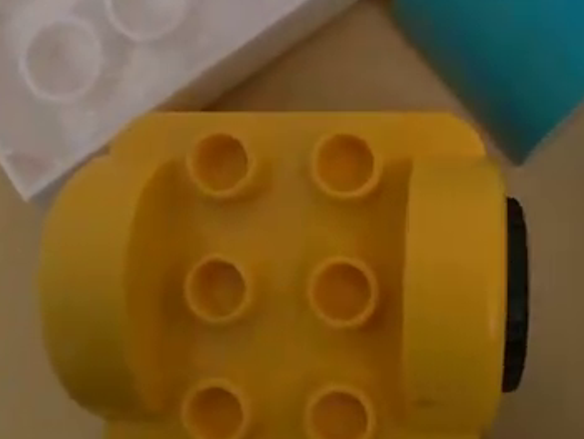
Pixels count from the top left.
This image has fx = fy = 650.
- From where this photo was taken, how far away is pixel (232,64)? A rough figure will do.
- 10 centimeters
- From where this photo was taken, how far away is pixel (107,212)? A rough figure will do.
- 8 centimeters
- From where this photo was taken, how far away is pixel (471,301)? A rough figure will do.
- 7 centimeters
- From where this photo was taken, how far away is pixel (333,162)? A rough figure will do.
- 8 centimeters
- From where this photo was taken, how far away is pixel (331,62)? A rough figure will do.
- 11 centimeters
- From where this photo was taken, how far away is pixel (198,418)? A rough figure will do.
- 8 centimeters
